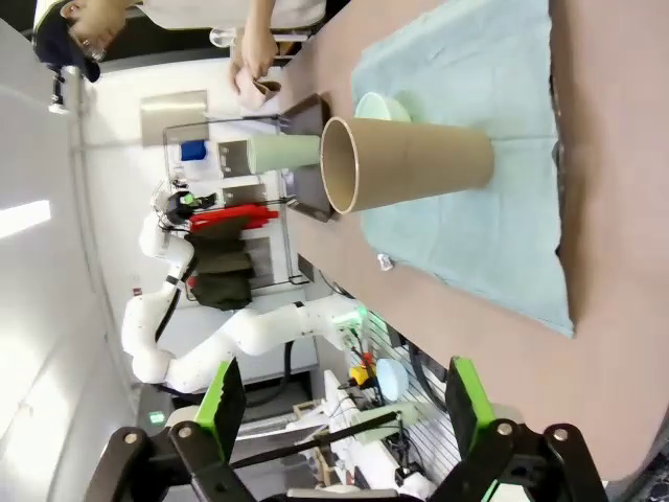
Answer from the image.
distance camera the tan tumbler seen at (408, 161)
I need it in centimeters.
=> 30.9 cm
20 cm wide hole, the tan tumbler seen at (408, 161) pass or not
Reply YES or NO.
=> YES
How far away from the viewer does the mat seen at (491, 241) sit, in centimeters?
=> 37.5 cm
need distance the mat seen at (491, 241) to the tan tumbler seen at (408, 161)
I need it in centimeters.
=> 13.6 cm
